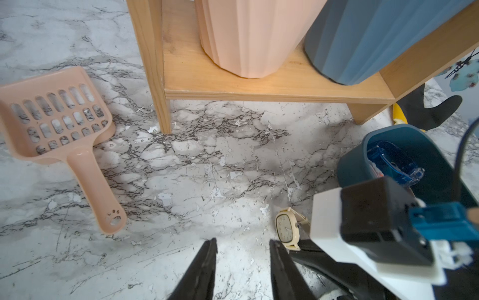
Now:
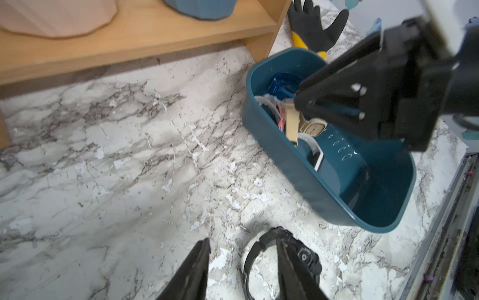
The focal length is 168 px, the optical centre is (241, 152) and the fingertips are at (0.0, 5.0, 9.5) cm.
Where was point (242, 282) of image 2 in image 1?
out of view
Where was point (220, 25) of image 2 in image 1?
[346, 89]
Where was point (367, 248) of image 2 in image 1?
out of view
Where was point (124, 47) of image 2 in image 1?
[280, 93]
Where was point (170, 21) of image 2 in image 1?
[312, 78]
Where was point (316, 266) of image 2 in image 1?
out of view
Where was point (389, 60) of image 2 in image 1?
out of view
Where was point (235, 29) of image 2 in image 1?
[359, 96]
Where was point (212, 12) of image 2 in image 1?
[349, 81]
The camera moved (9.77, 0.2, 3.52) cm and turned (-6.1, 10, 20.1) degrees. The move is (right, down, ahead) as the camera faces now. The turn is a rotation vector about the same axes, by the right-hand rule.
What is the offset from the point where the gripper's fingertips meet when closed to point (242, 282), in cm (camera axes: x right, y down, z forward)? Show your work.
In image 1: out of view, so can't triangulate
Depth ≈ 18.1 cm
Right of the camera ≈ 0.1 cm
Down from the camera ≈ 13.1 cm
Offset = (right, down, depth) - fingertips = (0.1, 13.1, 18.1) - (0.0, 5.0, 9.5) = (0.1, 8.1, 8.6) cm
Would closing now pinch that exact spot? no
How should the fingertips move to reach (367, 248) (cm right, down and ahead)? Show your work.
In image 1: out of view, so can't triangulate
Depth ≈ 23.6 cm
Right of the camera ≈ 17.8 cm
Down from the camera ≈ 12.6 cm
Offset = (right, down, depth) - fingertips = (17.8, 12.6, 23.6) - (0.0, 5.0, 9.5) = (17.8, 7.6, 14.1) cm
Would closing now pinch that exact spot? no
